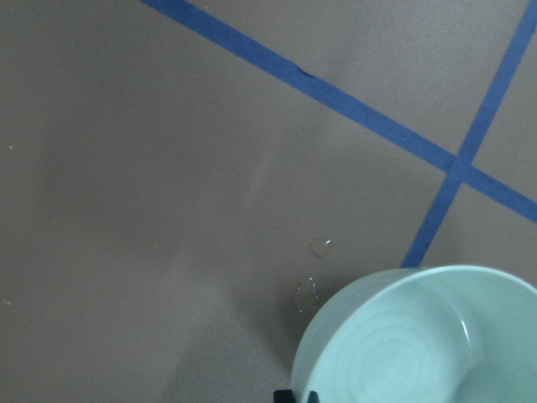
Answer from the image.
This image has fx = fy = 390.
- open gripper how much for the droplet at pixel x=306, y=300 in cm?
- 1.1 centimeters
